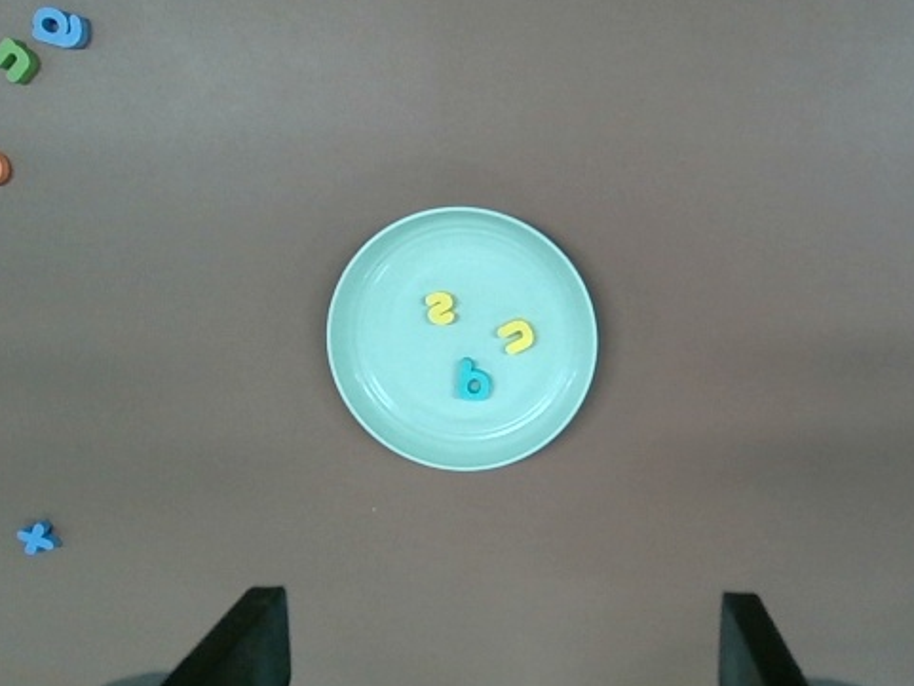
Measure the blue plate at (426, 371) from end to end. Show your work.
Real size ≈ 19.7 cm
Edges: (327, 339), (595, 339)
Size in pixels = 595 - 327 = 268 px
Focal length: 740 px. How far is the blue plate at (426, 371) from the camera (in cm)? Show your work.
Depth = focal length * real size / size in pixels = 740 * 19.7 / 268 = 54.4 cm
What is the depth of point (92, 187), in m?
0.543
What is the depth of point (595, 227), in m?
0.546
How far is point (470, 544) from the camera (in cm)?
60.2
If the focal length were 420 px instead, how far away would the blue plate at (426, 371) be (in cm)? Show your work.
Depth = focal length * real size / size in pixels = 420 * 19.7 / 268 = 30.9 cm
